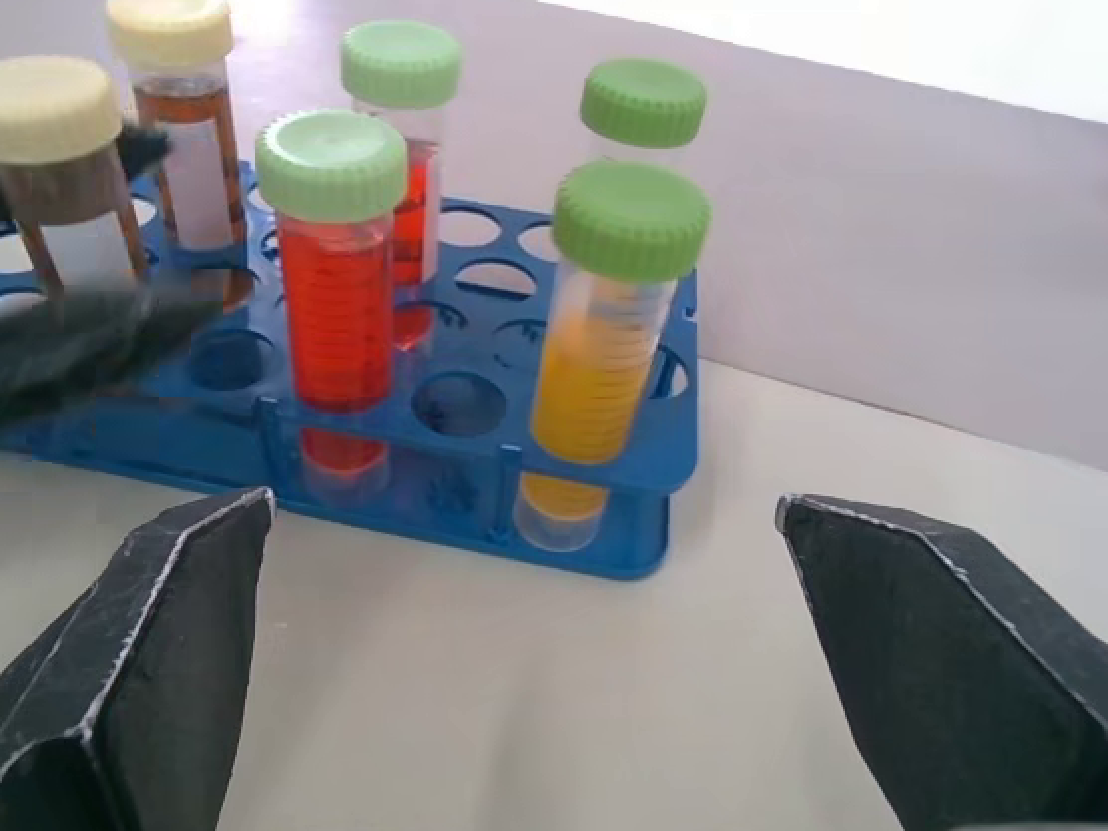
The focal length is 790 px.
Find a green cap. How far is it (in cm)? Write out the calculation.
Pixel: (329, 164)
Endpoints: (258, 166), (405, 166)
Apparent size = 405 − 258 = 147 px
Physical size ≈ 3.3 cm
Depth = focal length × physical size ÷ apparent size = 790 × 3.3 ÷ 147 = 17.7 cm
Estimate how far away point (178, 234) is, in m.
0.271
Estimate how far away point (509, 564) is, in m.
0.250
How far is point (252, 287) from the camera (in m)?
0.265
